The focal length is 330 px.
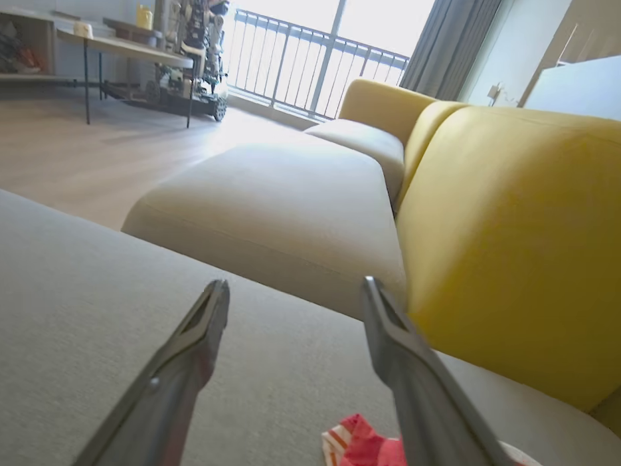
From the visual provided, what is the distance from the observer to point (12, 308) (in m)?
0.253

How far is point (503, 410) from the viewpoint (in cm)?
34.2

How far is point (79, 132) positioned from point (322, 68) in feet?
7.174

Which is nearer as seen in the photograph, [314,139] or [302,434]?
[302,434]

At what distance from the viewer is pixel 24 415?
0.628ft

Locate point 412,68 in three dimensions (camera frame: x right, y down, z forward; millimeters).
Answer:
(853, -1383, 2802)

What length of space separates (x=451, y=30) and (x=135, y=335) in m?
3.177

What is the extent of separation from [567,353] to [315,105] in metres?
3.031

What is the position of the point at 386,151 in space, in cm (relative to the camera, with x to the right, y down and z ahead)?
(35.4, -37.8, 155.4)

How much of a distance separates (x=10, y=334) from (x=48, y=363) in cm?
4.5

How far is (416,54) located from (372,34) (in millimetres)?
431

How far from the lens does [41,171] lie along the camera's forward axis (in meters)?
1.157

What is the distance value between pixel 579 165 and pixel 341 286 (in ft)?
1.203

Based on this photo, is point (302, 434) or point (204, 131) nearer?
point (302, 434)

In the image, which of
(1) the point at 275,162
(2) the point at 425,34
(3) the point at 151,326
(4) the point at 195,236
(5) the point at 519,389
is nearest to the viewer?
(3) the point at 151,326

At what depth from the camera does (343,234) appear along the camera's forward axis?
2.092 feet

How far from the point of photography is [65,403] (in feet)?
0.675

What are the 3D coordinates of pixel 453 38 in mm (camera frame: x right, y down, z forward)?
(1134, -1551, 2651)

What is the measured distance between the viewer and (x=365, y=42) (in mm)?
2905

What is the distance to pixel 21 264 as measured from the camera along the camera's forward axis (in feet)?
0.978

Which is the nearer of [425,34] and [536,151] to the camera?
[536,151]

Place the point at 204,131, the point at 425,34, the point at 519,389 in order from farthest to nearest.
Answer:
the point at 425,34 > the point at 204,131 > the point at 519,389

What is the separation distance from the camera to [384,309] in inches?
3.69
